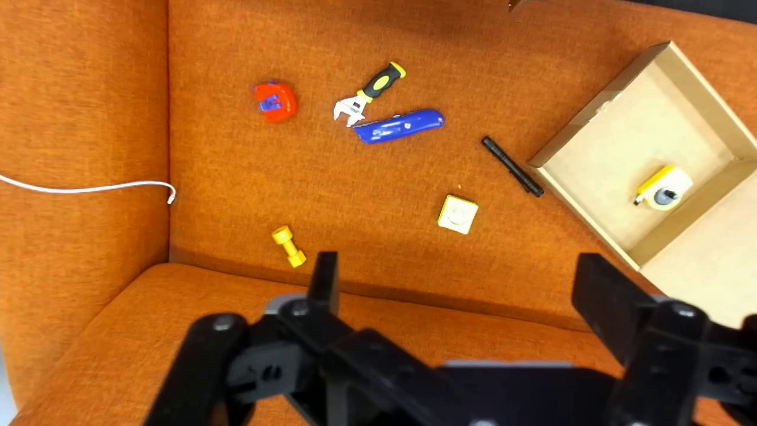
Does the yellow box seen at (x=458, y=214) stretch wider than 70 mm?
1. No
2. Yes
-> 1
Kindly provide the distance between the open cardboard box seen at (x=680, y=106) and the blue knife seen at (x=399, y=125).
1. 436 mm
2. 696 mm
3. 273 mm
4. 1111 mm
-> 1
